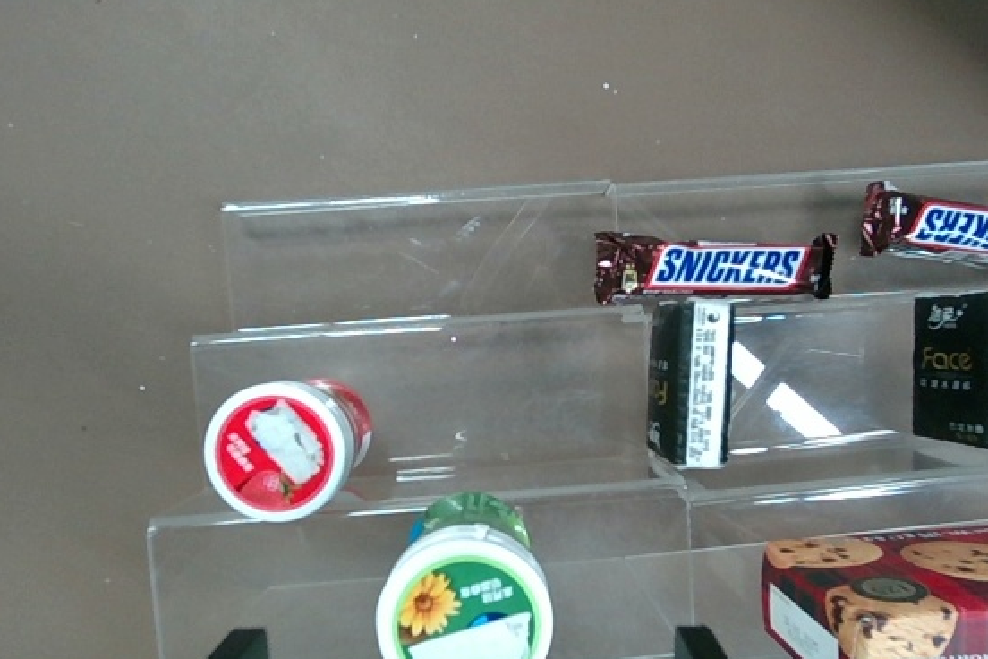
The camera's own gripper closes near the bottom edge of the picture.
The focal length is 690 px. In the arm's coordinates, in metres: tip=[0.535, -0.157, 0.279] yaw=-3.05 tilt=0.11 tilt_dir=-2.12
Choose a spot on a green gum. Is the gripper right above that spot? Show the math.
Green gum: pixel (466, 611)
Spot straight below the gripper: (475, 563)
Offset right in the image ~ -0.003 m
Offset up in the image ~ -0.015 m
Image right, in the arm's axes = (cos(yaw), sin(yaw)) = (cos(-3.05), sin(-3.05)) = (-0.996, -0.091)
Image up, in the arm's axes = (-sin(yaw), cos(yaw)) = (0.091, -0.996)
Move = offset right * image right + offset up * image up = -0.003 * (-0.996, -0.091) + (-0.015) * (0.091, -0.996) = (0.002, 0.015) m
New position = tip + move = (0.535, -0.157) + (0.002, 0.015) = (0.537, -0.142) m
Length of the move = sqrt(0.002**2 + 0.015**2) = 0.015 m
Lined up (within 0.02 m)? 0.015 < 0.02, so yes
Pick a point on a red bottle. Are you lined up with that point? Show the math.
Red bottle: pixel (283, 450)
Spot straight below the gripper: (475, 563)
Offset right in the image ~ -0.074 m
Offset up in the image ~ 0.030 m
Image right, in the arm's axes = (cos(yaw), sin(yaw)) = (cos(-3.05), sin(-3.05)) = (-0.996, -0.091)
Image up, in the arm's axes = (-sin(yaw), cos(yaw)) = (0.091, -0.996)
Move = offset right * image right + offset up * image up = -0.074 * (-0.996, -0.091) + 0.030 * (0.091, -0.996) = (0.076, -0.023) m
New position = tip + move = (0.535, -0.157) + (0.076, -0.023) = (0.611, -0.180) m
Length of the move = sqrt(0.076**2 + (-0.023)**2) = 0.079 m
Lined up (within 0.02 m)? 0.079 >= 0.02, so no
